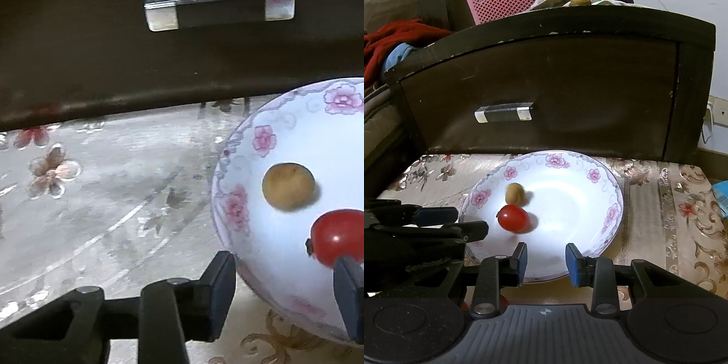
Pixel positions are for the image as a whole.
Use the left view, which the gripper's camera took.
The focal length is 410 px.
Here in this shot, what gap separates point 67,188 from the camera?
0.267 m

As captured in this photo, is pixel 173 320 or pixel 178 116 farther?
pixel 178 116

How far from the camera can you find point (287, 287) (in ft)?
0.595

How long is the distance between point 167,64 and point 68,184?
104 millimetres

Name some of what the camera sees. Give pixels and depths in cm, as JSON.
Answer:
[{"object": "cherry tomato", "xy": [345, 237], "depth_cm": 18.0}, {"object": "small tan-brown round fruit", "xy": [288, 185], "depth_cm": 20.7}]

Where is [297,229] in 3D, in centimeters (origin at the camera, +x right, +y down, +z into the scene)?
(6.1, 2.6, 21.2)

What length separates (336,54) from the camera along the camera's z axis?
0.862 feet

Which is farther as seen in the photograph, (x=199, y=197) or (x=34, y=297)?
(x=199, y=197)

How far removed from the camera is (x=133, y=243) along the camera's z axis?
9.22 inches

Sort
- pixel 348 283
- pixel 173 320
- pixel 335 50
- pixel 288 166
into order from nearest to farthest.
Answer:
pixel 173 320 < pixel 348 283 < pixel 288 166 < pixel 335 50

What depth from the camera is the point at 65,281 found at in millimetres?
224

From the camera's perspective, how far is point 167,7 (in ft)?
0.743

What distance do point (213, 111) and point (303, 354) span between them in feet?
0.569

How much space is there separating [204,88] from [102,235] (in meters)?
0.125

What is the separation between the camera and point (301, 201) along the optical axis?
8.24 inches

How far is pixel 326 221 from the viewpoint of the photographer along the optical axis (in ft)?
0.623

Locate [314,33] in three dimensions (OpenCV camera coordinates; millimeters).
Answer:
(85, -100, 252)

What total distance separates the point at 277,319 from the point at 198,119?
149mm
